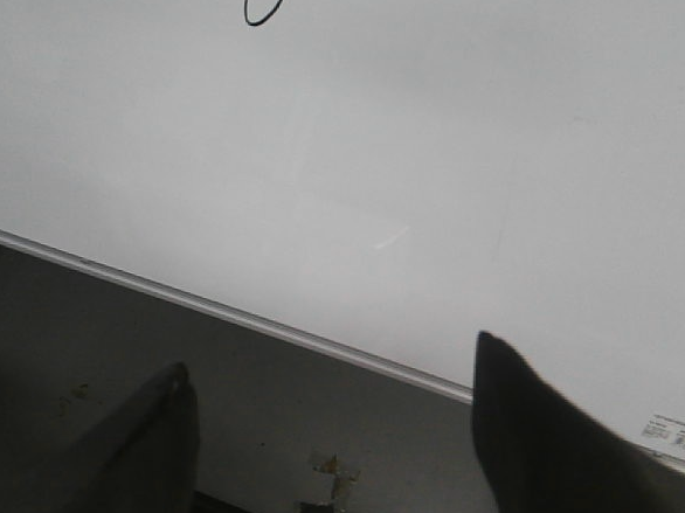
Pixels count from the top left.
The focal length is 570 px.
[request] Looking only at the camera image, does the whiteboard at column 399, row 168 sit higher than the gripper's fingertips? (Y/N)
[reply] Y
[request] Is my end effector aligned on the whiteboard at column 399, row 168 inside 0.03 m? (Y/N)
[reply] N
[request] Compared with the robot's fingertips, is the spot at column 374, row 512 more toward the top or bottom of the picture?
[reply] bottom
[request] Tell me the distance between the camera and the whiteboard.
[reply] around 0.40 m
